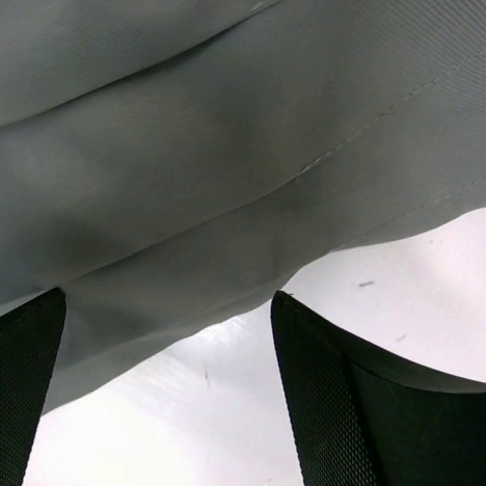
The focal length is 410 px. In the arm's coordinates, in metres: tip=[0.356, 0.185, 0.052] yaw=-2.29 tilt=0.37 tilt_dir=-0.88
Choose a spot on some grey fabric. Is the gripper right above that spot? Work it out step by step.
Grey fabric: at (324, 127)
Going straight down, the gripper lands at: (165, 271)
Gap right in the picture ≈ 0.059 m
Gap up in the picture ≈ 0.056 m
Picture right, in the arm's axes = (cos(yaw), sin(yaw)) = (cos(-2.29), sin(-2.29)) = (-0.659, -0.752)
Picture up, in the arm's axes = (-sin(yaw), cos(yaw)) = (0.752, -0.659)
Move = gap right × picture right + gap up × picture up = 0.059 × (-0.659, -0.752) + 0.056 × (0.752, -0.659) = (0.003, -0.081) m
New position = tip + move = (0.356, 0.185) + (0.003, -0.081) = (0.359, 0.104) m
Distance to move = √(0.003² + (-0.081)²) = 0.081 m
Lined up (within 0.02 m)? 0.081 ≥ 0.02, so no
